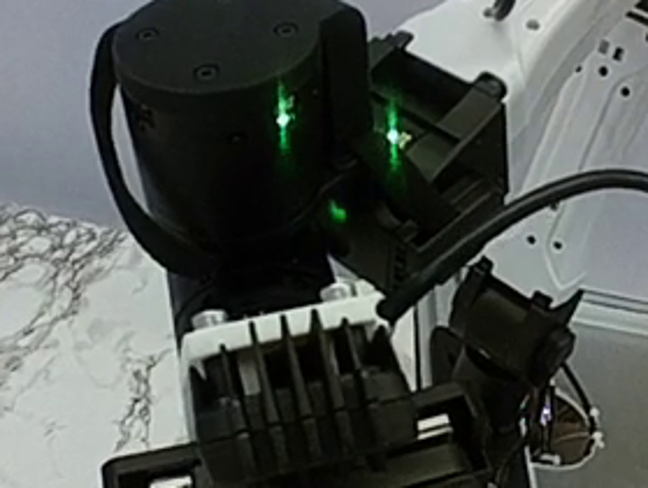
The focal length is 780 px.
- How far back from the lens is the point at (42,349)?
- 22.7 inches
- How far back from the lens is the point at (465,456)?
- 7.1 inches
- How far back from the lens is the point at (337,10)?
- 8.1 inches
